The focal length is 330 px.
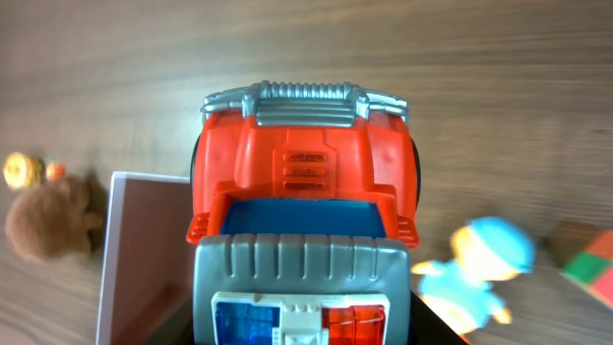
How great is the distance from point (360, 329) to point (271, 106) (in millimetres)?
51

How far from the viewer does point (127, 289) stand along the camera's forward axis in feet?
1.164

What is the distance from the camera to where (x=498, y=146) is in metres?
0.293

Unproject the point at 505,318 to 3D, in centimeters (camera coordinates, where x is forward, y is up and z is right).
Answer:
(25.9, -11.6, 15.9)

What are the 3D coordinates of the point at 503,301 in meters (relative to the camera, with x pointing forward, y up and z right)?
(0.283, -0.112, 0.172)

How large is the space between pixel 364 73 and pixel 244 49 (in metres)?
0.151

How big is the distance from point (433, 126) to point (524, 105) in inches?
3.02

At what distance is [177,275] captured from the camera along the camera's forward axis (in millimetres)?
417

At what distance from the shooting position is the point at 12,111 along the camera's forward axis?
1.802 ft

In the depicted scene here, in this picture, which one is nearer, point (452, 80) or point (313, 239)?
point (313, 239)

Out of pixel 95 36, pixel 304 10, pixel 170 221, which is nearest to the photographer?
pixel 304 10

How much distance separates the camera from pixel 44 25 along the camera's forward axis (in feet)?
1.753

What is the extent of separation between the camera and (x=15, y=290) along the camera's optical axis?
0.515 m

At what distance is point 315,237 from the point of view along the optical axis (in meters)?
0.062

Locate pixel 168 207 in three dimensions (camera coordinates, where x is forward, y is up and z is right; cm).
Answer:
(38.9, -4.1, -16.3)

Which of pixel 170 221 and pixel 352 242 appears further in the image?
pixel 170 221

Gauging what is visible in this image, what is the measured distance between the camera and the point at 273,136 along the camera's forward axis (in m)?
0.075

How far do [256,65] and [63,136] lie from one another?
339 millimetres

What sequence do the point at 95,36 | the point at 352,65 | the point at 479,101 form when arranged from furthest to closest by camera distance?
the point at 95,36, the point at 352,65, the point at 479,101

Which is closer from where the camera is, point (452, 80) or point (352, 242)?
point (352, 242)

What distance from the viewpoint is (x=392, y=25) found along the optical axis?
0.333 meters

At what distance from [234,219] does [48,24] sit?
66.0cm

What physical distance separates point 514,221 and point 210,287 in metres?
0.300
